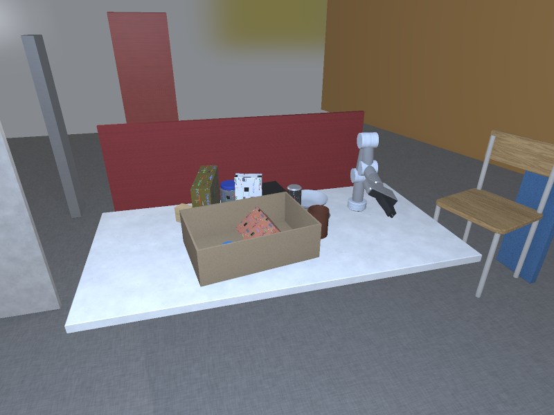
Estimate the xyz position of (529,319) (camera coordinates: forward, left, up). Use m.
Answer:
(1.993, -1.368, -0.606)

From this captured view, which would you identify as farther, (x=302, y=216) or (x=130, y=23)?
(x=130, y=23)

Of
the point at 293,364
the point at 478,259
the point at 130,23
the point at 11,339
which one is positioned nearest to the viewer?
the point at 478,259

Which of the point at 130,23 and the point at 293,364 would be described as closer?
the point at 293,364

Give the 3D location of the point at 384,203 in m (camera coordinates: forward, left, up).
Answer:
(1.183, -0.347, 0.014)

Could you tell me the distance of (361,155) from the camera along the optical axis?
1.351 metres

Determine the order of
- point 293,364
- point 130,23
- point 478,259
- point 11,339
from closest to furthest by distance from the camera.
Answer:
point 478,259
point 293,364
point 11,339
point 130,23

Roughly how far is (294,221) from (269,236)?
25.1cm

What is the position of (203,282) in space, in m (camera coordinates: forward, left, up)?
(1.030, 0.207, -0.210)

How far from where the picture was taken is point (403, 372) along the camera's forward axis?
168.4 cm

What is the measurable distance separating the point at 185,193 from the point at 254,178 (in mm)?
619

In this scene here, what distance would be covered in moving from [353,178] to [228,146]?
2.123 feet

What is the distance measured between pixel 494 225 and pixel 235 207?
1498 mm

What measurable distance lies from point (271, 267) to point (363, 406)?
2.839 feet

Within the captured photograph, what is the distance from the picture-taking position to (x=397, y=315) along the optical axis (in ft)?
6.595

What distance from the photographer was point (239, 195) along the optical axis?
52.03 inches

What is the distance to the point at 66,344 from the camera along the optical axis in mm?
1816

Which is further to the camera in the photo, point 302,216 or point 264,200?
point 264,200

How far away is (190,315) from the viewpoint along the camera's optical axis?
2.001m

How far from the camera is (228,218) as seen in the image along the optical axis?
4.177ft

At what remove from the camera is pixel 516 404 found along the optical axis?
5.064 ft

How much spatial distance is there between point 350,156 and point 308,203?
567mm

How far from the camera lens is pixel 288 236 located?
3.549 ft
